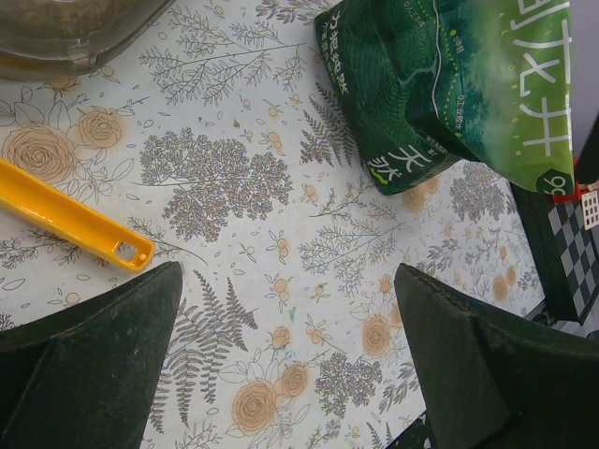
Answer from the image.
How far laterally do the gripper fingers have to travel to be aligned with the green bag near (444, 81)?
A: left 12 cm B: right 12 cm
B
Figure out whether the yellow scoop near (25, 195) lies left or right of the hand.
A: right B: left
B
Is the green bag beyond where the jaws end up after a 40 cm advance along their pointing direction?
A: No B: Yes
A
